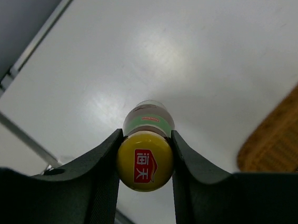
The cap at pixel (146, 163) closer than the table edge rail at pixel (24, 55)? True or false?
True

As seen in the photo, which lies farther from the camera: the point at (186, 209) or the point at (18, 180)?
The point at (186, 209)

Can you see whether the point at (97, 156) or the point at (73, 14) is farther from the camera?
The point at (73, 14)

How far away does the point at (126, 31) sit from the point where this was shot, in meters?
0.360 m

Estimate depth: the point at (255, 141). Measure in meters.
0.327 m

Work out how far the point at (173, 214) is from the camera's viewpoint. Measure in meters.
0.382 m

